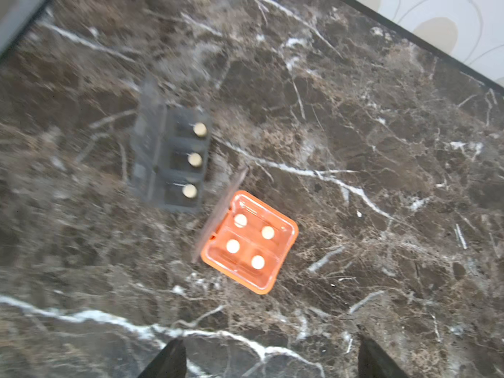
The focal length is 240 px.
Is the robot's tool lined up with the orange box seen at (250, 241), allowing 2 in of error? Yes
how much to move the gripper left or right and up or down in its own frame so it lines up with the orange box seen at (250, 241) 1.8 cm to the left; 2.7 cm down
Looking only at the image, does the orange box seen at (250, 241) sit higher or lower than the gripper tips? Higher
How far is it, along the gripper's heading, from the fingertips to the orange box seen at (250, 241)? 12.0 cm
